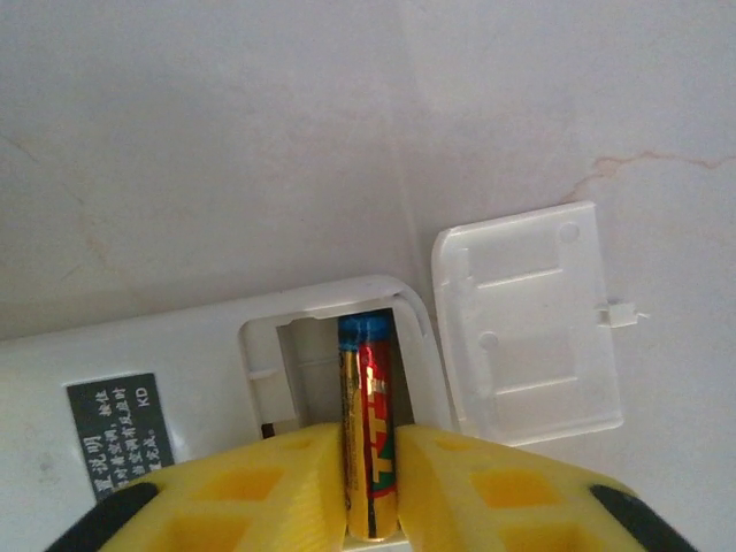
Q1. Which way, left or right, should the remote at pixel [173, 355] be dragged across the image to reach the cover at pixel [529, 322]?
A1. right

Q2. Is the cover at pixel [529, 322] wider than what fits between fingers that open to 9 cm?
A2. no

